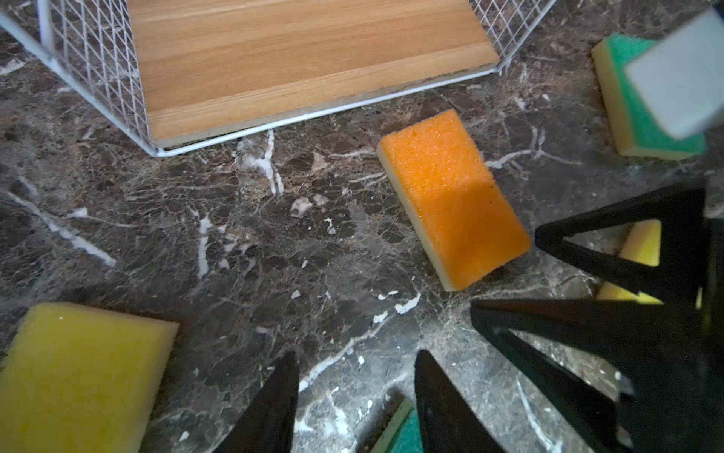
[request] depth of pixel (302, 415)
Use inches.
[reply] 6.2 inches
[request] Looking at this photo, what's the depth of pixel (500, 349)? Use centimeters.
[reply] 13.0 centimeters
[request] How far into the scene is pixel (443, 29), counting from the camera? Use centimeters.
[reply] 23.3 centimeters
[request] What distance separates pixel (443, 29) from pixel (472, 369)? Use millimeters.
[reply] 267 millimeters
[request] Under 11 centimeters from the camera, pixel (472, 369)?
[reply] nope
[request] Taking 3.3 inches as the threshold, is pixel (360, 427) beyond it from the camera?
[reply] yep
